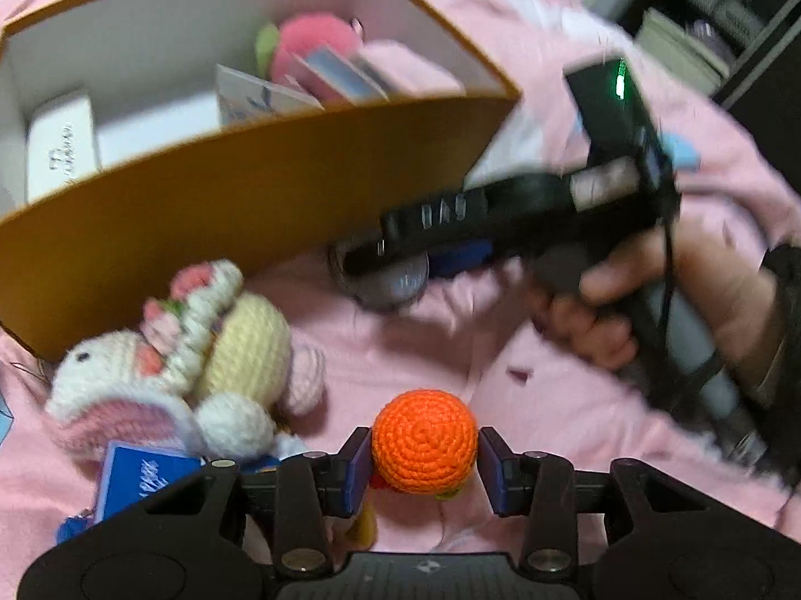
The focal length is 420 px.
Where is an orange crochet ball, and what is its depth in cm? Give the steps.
Pixel: (424, 435)
Endpoints: (372, 442), (476, 442)
Size in the image = 476 - 372 = 104 px
Actual size ~ 3.4 cm
Distance = focal length * actual size / size in the image = 420 * 3.4 / 104 = 13.7 cm
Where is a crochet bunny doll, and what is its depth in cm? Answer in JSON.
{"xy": [205, 369], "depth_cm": 14.4}
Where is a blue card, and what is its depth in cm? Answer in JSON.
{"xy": [133, 473], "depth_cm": 11.3}
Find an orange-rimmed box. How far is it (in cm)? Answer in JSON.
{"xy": [183, 179], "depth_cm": 14.0}
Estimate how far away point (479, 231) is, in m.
0.189
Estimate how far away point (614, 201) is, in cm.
16.5
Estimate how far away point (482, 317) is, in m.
0.282
